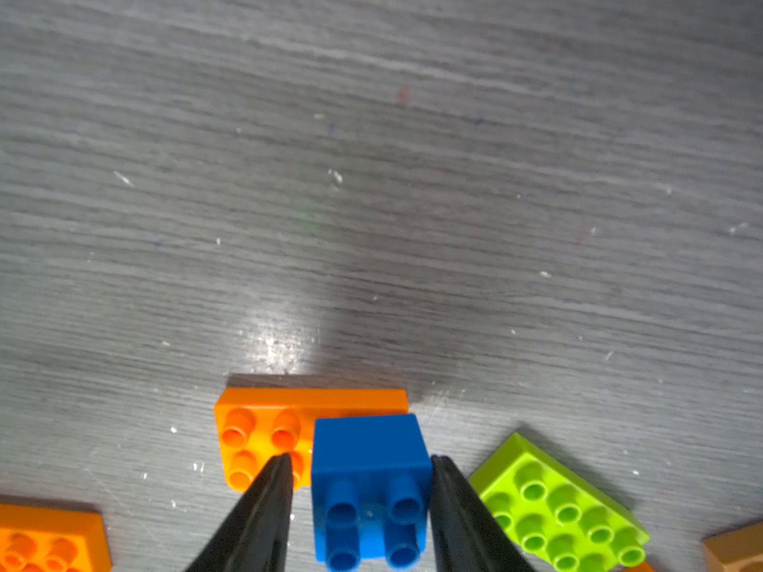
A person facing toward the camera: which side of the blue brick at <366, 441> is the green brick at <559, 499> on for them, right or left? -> left
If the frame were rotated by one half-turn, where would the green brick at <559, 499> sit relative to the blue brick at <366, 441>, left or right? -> left
